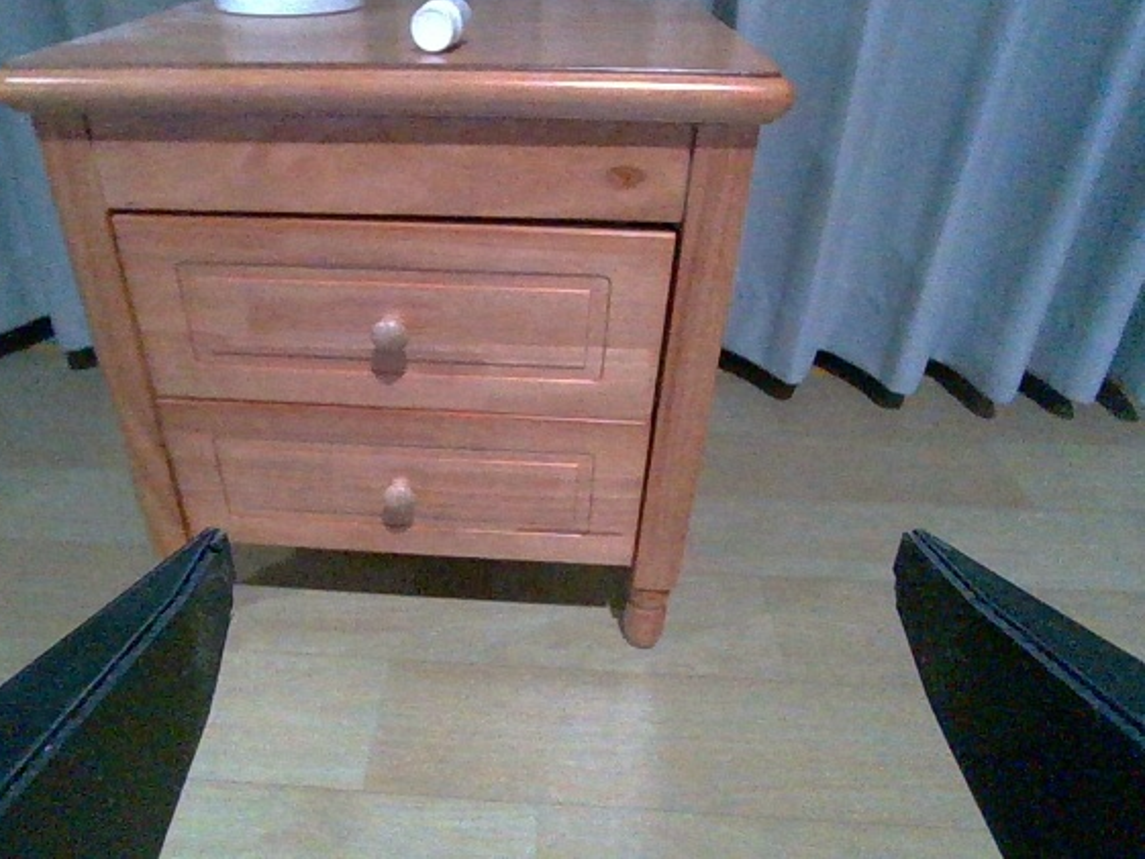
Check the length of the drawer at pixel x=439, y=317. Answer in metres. It comes to about 0.364 metres.
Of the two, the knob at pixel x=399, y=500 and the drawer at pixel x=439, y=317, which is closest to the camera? The drawer.
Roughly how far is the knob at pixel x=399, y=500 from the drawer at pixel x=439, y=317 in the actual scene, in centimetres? Around 16.5 centimetres.
